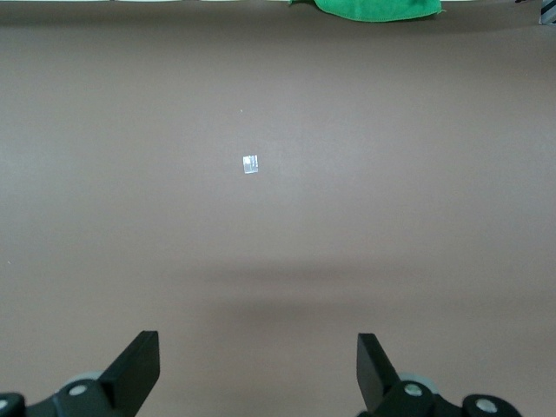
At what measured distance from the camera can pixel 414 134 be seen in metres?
0.567

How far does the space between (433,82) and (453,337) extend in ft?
1.444

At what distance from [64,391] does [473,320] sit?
0.641 metres

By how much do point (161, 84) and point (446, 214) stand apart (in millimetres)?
536

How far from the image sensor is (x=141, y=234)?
593 mm

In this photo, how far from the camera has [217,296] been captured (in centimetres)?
59.5

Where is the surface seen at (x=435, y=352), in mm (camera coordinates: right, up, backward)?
(273, -247, -589)

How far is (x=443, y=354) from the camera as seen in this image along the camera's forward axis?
589 millimetres

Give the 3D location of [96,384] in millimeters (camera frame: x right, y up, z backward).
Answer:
(-60, -56, -108)

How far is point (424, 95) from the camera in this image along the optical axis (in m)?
0.562

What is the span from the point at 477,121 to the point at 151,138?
0.556 metres

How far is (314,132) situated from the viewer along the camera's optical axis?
1.878 feet

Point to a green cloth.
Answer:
(373, 7)

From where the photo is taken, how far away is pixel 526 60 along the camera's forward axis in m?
0.553

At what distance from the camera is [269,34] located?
0.563m
